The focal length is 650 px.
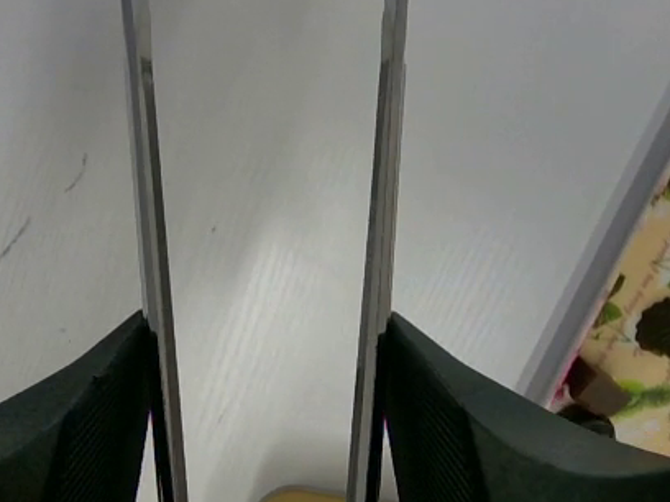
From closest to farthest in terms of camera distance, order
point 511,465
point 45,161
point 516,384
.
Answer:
point 511,465 < point 45,161 < point 516,384

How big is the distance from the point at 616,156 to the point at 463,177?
7.2cm

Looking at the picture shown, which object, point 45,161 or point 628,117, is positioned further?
point 628,117

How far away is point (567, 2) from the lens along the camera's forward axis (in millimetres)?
286

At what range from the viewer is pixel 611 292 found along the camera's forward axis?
0.32 metres

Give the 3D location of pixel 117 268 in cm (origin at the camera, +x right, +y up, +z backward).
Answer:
(-9.8, -0.8, -28.4)

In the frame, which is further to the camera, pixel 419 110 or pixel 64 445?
pixel 419 110

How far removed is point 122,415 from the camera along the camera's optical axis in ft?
0.35

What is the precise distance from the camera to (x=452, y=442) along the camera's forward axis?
0.291 ft

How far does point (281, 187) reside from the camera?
286 mm

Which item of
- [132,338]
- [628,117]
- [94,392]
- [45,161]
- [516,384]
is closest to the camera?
[94,392]

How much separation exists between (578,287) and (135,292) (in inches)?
8.23

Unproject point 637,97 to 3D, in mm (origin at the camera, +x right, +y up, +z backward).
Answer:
(136, 69, -300)

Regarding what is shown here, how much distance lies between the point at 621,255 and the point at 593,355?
53 millimetres

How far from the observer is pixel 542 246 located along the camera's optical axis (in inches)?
12.23

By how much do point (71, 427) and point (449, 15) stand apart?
0.25 m

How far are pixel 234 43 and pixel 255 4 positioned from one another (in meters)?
0.02

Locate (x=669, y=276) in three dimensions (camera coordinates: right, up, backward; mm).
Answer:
(159, -12, -321)

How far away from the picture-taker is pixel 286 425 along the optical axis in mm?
315

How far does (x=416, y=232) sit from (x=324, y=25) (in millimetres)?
100

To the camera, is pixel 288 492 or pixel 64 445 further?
pixel 288 492

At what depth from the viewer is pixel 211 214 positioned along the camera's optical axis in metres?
0.28

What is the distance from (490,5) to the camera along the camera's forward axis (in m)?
0.28
